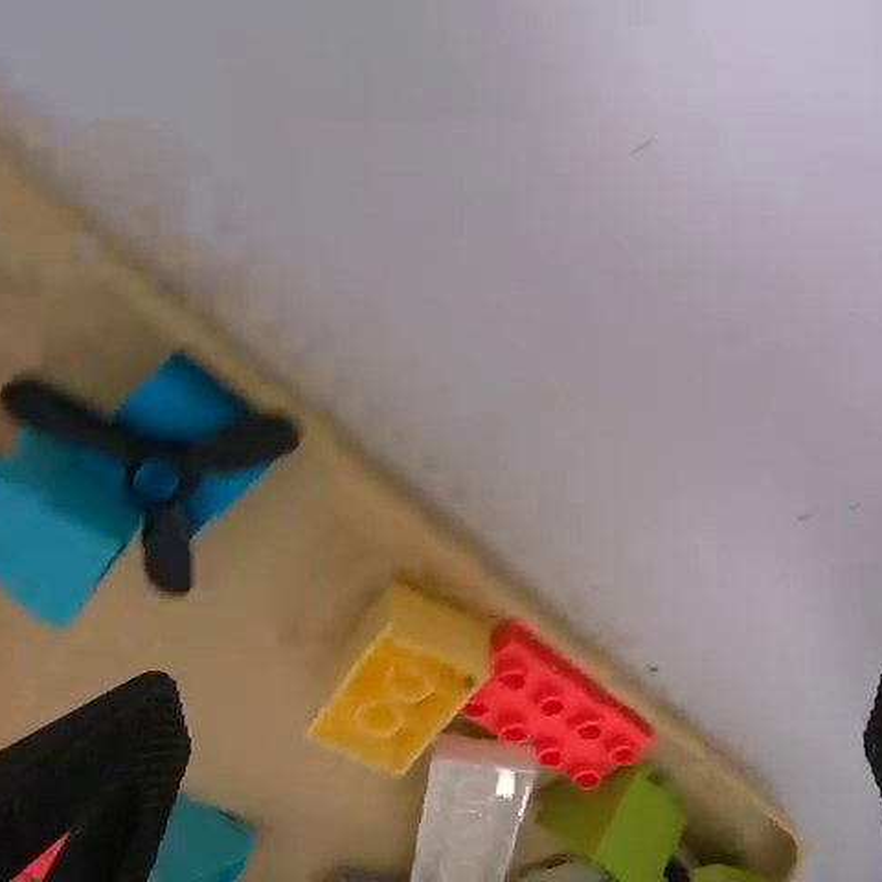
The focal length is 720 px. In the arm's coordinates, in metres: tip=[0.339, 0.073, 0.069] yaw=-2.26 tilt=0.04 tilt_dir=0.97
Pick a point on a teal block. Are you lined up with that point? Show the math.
Teal block: pixel (204, 848)
Spot straight below the gripper: (542, 412)
Offset right in the image ≈ -0.112 m
Offset up in the image ≈ -0.153 m
Image right, in the arm's axes = (cos(yaw), sin(yaw)) = (cos(-2.26), sin(-2.26)) = (-0.636, -0.772)
Image up, in the arm's axes = (-sin(yaw), cos(yaw)) = (0.772, -0.636)
Move = offset right * image right + offset up * image up = -0.112 * (-0.636, -0.772) + (-0.153) * (0.772, -0.636) = (-0.047, 0.184) m
New position = tip + move = (0.339, 0.073) + (-0.047, 0.184) = (0.292, 0.257) m
Length of the move = sqrt((-0.047)^2 + 0.184^2) = 0.190 m
Lined up (within 0.02 m)? 0.190 >= 0.02, so no
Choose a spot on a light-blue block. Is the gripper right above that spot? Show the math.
Light-blue block: pixel (50, 533)
Spot straight below the gripper: (542, 412)
Offset right in the image ≈ -0.106 m
Offset up in the image ≈ -0.012 m
Image right, in the arm's axes = (cos(yaw), sin(yaw)) = (cos(-2.26), sin(-2.26)) = (-0.636, -0.772)
Image up, in the arm's axes = (-sin(yaw), cos(yaw)) = (0.772, -0.636)
Move = offset right * image right + offset up * image up = -0.106 * (-0.636, -0.772) + (-0.012) * (0.772, -0.636) = (0.058, 0.089) m
New position = tip + move = (0.339, 0.073) + (0.058, 0.089) = (0.397, 0.162) m
Length of the move = sqrt(0.058^2 + 0.089^2) = 0.106 m
Lined up (within 0.02 m)? 0.106 >= 0.02, so no
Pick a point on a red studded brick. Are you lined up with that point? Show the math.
Red studded brick: pixel (557, 706)
Spot straight below the gripper: (542, 412)
Offset right in the image ≈ 0.005 m
Offset up in the image ≈ -0.091 m
Image right, in the arm's axes = (cos(yaw), sin(yaw)) = (cos(-2.26), sin(-2.26)) = (-0.636, -0.772)
Image up, in the arm's axes = (-sin(yaw), cos(yaw)) = (0.772, -0.636)
Move = offset right * image right + offset up * image up = 0.005 * (-0.636, -0.772) + (-0.091) * (0.772, -0.636) = (-0.073, 0.054) m
New position = tip + move = (0.339, 0.073) + (-0.073, 0.054) = (0.266, 0.127) m
Length of the move = sqrt((-0.073)^2 + 0.054^2) = 0.091 m
Lined up (within 0.02 m)? 0.091 >= 0.02, so no
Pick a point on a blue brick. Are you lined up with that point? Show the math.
Blue brick: pixel (177, 407)
Spot straight below the gripper: (542, 412)
Offset right in the image ≈ -0.079 m
Offset up in the image ≈ 0.011 m
Image right, in the arm's axes = (cos(yaw), sin(yaw)) = (cos(-2.26), sin(-2.26)) = (-0.636, -0.772)
Image up, in the arm's axes = (-sin(yaw), cos(yaw)) = (0.772, -0.636)
Move = offset right * image right + offset up * image up = -0.079 * (-0.636, -0.772) + 0.011 * (0.772, -0.636) = (0.059, 0.054) m
New position = tip + move = (0.339, 0.073) + (0.059, 0.054) = (0.398, 0.127) m
Length of the move = sqrt(0.059^2 + 0.054^2) = 0.080 m
Lined up (within 0.02 m)? 0.080 >= 0.02, so no
